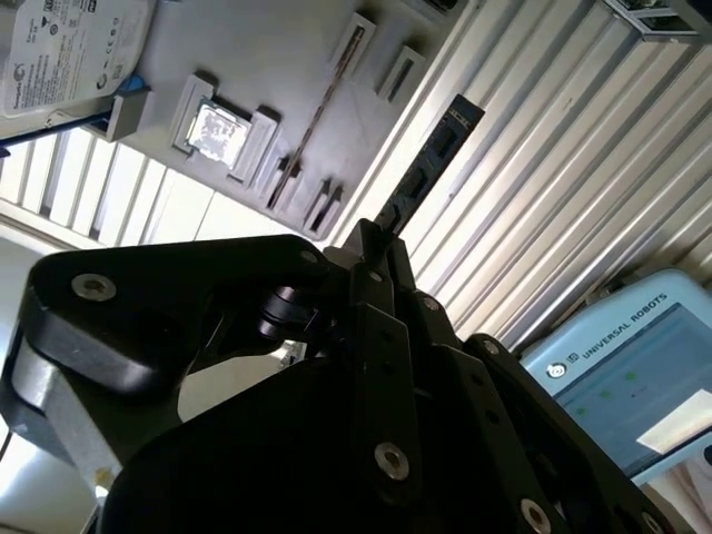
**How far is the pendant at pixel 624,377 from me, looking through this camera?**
Estimated at 383 mm.

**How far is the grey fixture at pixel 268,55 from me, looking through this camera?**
Estimated at 290 mm.

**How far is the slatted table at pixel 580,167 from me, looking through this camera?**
Estimated at 329 mm.

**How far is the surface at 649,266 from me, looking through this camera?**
Estimated at 363 mm.

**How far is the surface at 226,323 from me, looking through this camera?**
Estimated at 97 mm.

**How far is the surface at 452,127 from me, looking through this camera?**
Estimated at 129 mm.

